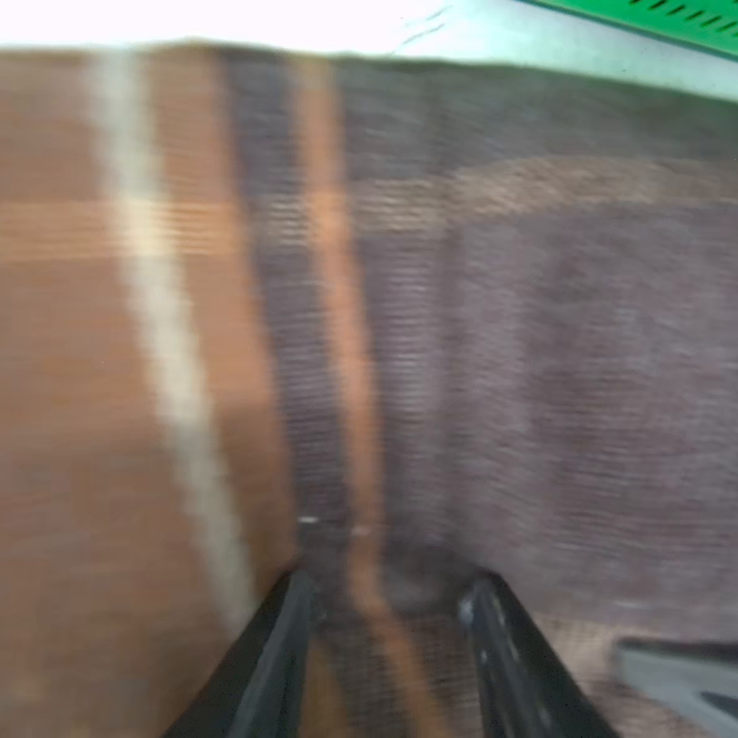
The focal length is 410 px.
Compute the left/right, up/down and forward/back components of the move to the brown checked scarf, in the hand frame. Use a full sentence. -> In the tool frame, the brown checked scarf is offset from the fingertips by 36 mm left, 55 mm up and 26 mm forward.
